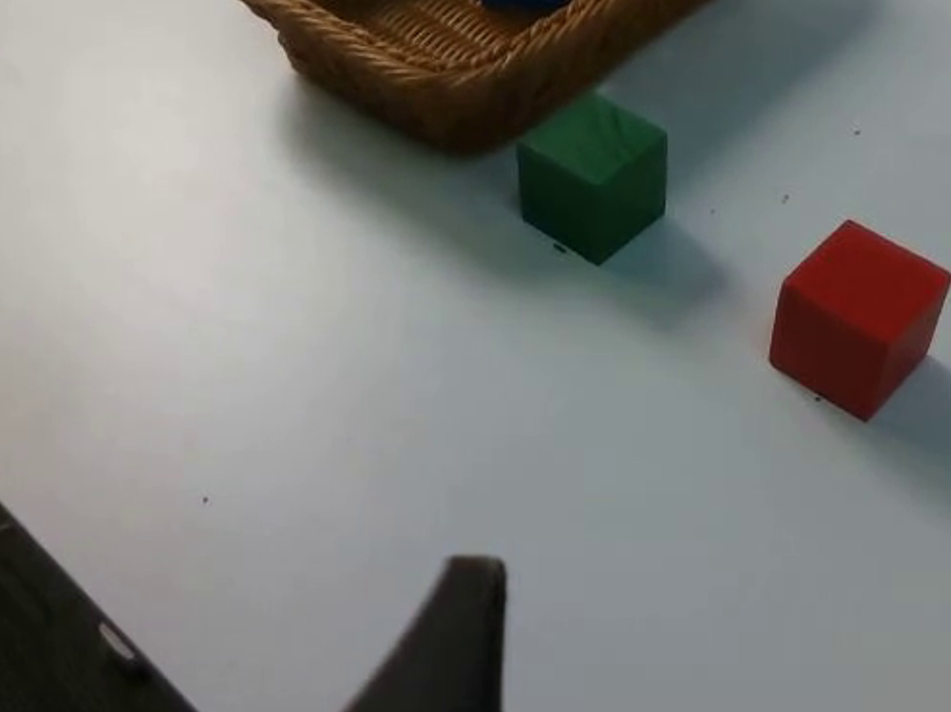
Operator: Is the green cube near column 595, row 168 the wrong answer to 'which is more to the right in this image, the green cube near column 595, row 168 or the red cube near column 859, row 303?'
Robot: Yes
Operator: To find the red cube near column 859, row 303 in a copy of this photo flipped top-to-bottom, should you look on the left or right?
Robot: Right
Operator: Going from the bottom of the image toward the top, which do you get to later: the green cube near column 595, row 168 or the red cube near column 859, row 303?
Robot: The green cube
